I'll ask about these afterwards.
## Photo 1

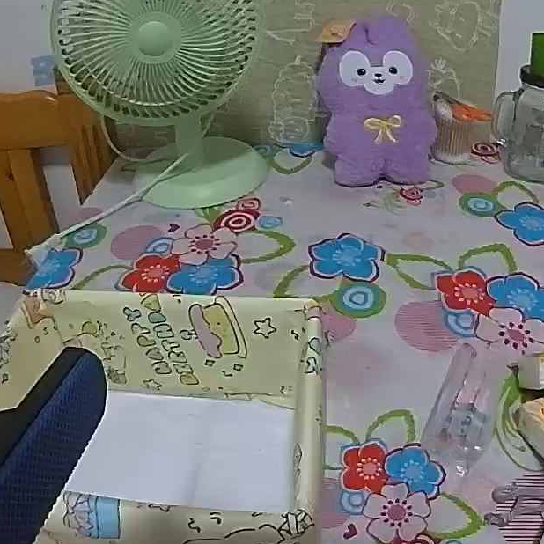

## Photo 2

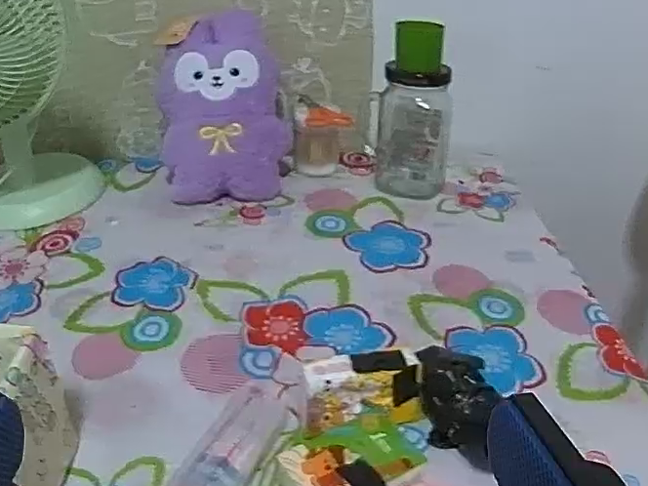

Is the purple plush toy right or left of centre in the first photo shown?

Right

